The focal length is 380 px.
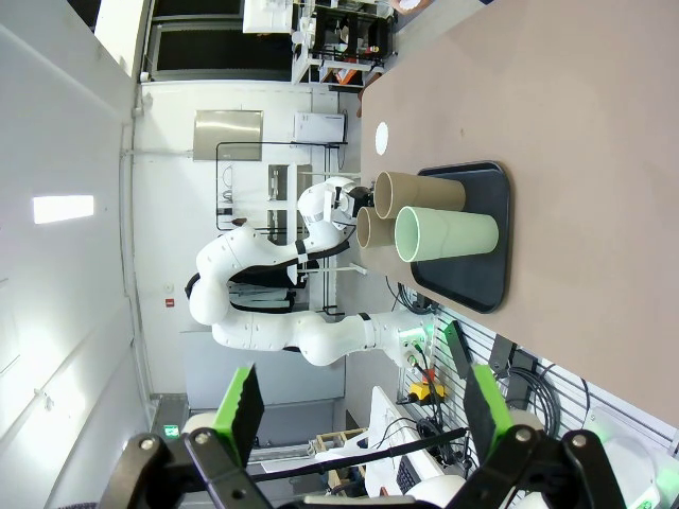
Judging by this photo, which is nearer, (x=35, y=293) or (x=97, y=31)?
(x=35, y=293)

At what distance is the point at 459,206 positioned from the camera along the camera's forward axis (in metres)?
0.692

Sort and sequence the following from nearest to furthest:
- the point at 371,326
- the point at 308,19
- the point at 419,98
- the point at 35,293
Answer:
the point at 419,98 < the point at 371,326 < the point at 35,293 < the point at 308,19

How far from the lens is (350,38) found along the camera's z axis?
281.9 cm

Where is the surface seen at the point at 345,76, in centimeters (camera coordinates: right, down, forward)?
(5.0, -173.6, 325.5)

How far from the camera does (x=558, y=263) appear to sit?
18.63 inches

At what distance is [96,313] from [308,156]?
2886 mm

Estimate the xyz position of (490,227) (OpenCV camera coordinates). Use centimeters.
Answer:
(25.1, -5.9, 59.8)

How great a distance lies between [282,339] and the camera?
3.526 ft

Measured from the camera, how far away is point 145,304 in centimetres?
424.2

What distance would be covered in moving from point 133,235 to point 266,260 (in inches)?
150.40

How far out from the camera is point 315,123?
4.175 m

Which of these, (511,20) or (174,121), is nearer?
(511,20)

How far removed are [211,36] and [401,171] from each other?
4299 millimetres

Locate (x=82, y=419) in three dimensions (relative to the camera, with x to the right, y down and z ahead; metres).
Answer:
(-2.072, 1.260, 2.363)

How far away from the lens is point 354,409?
4.314m

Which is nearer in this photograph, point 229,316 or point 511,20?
point 511,20

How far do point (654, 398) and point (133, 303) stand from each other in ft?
15.144

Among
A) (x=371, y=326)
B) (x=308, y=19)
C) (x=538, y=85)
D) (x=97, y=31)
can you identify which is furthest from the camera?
(x=97, y=31)

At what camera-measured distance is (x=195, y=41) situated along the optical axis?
12.782 feet

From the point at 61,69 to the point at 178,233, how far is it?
95.37 inches

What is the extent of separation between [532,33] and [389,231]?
1.563 ft

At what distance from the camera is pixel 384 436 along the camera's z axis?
1.241 meters
